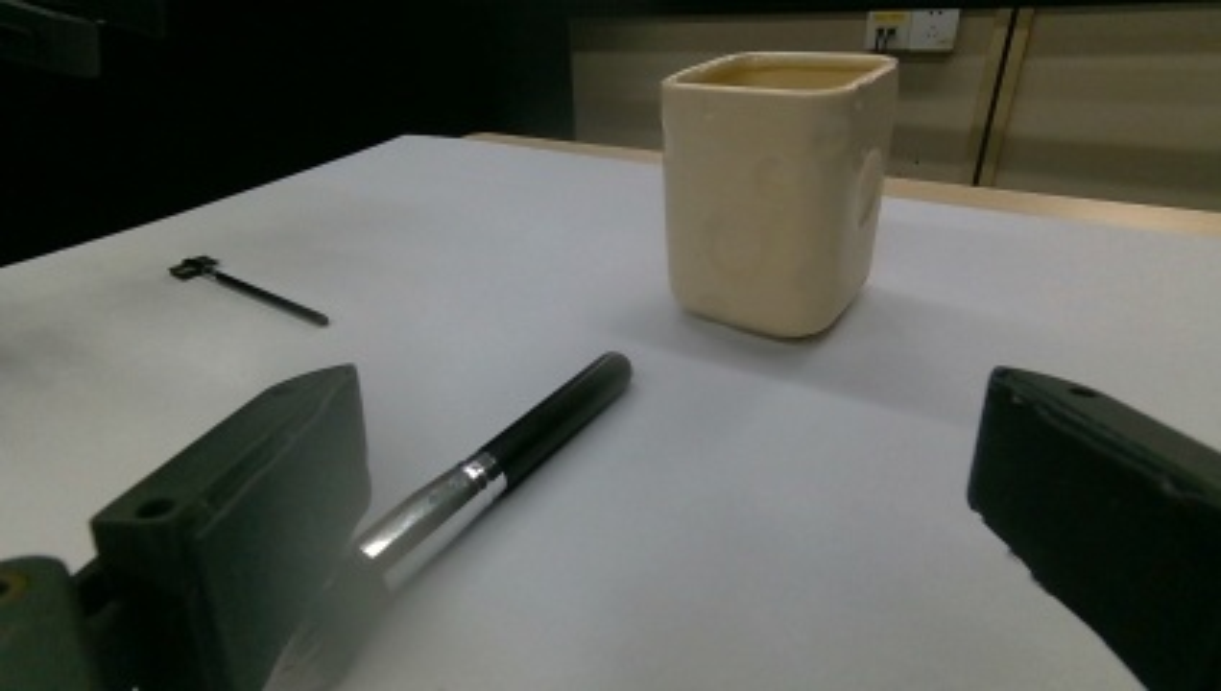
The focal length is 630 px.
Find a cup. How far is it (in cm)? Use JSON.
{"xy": [778, 188], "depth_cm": 23.9}
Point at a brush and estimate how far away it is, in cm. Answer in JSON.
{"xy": [490, 462], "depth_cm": 21.1}
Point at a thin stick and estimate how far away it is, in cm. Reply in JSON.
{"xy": [251, 289], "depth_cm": 37.1}
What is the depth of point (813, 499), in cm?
20.3
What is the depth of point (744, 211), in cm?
25.3
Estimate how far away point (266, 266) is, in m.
0.410
